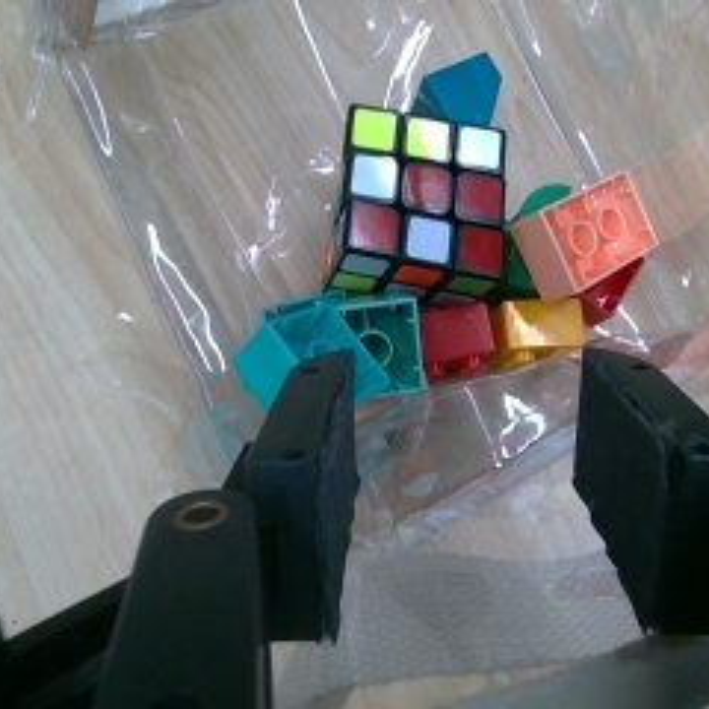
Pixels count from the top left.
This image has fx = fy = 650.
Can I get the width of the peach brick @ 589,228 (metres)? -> 0.033
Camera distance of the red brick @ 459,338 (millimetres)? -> 235
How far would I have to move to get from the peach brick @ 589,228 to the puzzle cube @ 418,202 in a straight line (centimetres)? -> 6.9
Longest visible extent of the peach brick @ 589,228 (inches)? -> 2.0
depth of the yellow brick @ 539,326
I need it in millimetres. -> 243
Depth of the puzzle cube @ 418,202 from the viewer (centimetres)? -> 21.3
